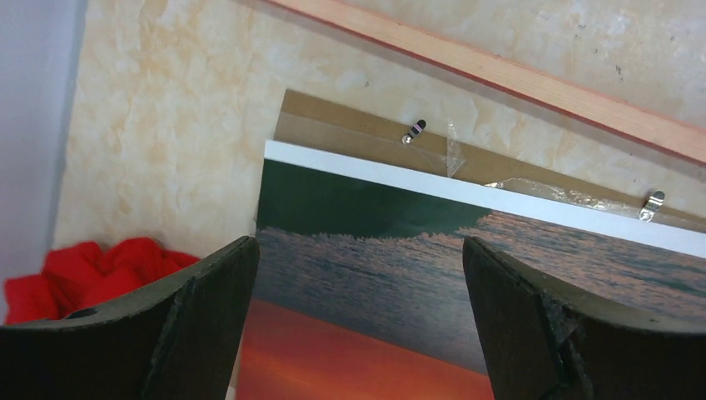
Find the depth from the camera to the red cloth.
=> about 35 cm
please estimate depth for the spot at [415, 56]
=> about 27 cm
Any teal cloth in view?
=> no
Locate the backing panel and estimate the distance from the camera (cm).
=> [350, 125], 30 cm
